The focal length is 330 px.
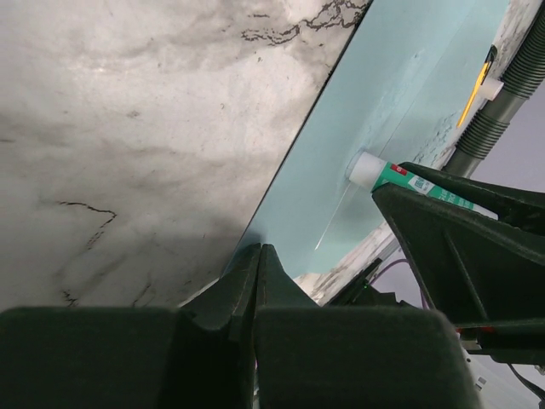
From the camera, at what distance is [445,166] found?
53.7 centimetres

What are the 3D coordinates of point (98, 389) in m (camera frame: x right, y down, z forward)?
(-0.015, 0.016, 0.029)

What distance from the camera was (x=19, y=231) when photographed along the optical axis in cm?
6.2

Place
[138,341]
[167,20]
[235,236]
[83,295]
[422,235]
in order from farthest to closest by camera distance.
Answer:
[422,235]
[235,236]
[83,295]
[167,20]
[138,341]

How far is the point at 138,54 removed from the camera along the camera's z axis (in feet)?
0.197

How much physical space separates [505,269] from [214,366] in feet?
0.501

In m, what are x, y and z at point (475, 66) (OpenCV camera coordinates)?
(0.166, -0.118, 0.274)

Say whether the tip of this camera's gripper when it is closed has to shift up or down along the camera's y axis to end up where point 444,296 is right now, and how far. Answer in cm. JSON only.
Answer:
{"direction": "down", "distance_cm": 2.8}

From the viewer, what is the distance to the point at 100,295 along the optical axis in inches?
3.57

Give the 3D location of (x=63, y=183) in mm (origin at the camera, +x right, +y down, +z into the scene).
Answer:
(-41, -5, 64)

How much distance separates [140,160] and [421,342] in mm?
66

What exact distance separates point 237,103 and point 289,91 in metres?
0.022

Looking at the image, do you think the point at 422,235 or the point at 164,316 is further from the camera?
the point at 422,235

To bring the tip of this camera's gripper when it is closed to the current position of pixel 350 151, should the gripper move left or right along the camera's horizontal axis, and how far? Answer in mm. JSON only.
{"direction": "right", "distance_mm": 45}

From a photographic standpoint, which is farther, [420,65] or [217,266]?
[420,65]

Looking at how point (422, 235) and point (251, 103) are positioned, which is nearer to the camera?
point (251, 103)

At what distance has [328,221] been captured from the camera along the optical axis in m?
0.214

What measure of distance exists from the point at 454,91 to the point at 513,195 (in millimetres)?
141

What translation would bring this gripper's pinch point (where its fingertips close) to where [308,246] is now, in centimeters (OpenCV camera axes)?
(2.8, 0.5, 6.3)

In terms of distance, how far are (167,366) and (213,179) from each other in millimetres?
69

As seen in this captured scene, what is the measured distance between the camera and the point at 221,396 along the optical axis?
0.204 feet

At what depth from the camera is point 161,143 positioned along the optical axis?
76 mm

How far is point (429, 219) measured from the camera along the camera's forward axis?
162 mm

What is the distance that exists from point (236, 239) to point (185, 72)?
76mm

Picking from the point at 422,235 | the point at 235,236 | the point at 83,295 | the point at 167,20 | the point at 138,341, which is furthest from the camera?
the point at 422,235

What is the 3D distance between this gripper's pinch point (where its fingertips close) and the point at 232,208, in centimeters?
3.9

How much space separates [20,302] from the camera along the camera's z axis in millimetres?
72
